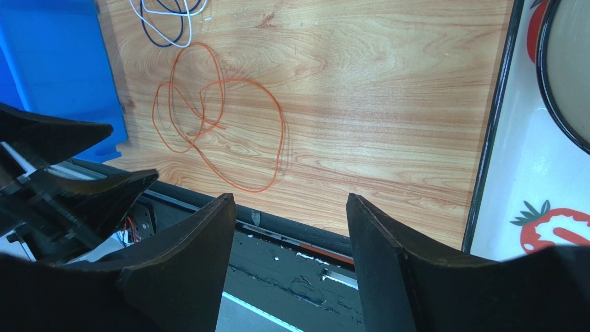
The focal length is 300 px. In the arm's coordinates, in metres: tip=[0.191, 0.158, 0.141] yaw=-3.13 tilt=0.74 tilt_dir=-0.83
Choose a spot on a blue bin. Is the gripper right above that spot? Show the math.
Blue bin: pixel (56, 75)
Spot straight below the gripper: (371, 139)
Offset right in the picture ≈ -0.377 m
Offset up in the picture ≈ 0.049 m
Picture right, in the arm's axes = (cos(yaw), sin(yaw)) = (cos(-3.13), sin(-3.13)) = (-1.000, -0.012)
Picture up, in the arm's axes = (-sin(yaw), cos(yaw)) = (0.012, -1.000)
Move = offset right × picture right + offset up × picture up = -0.377 × (-1.000, -0.012) + 0.049 × (0.012, -1.000) = (0.378, -0.044) m
Goal = tip + move = (0.191, 0.158) + (0.378, -0.044) = (0.569, 0.114) m
Length of the move = √(0.378² + (-0.044)²) = 0.381 m
Lined up (within 0.02 m)? 0.381 ≥ 0.02, so no
